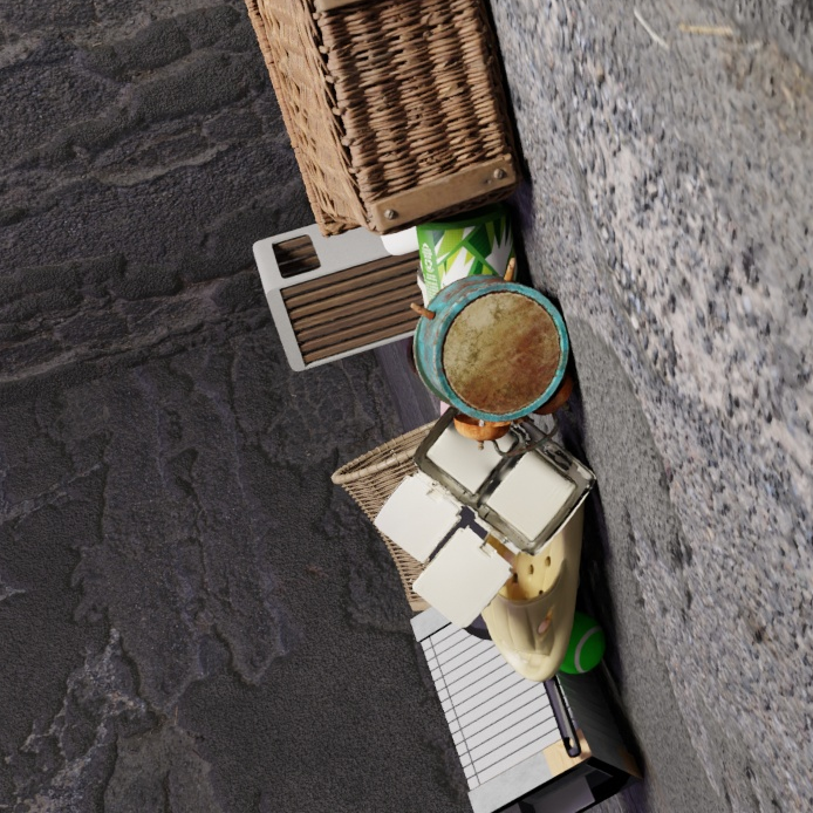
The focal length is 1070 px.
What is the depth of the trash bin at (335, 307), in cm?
125.8
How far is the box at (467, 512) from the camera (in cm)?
95.8
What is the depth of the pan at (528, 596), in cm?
114.5
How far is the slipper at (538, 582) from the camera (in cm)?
103.4
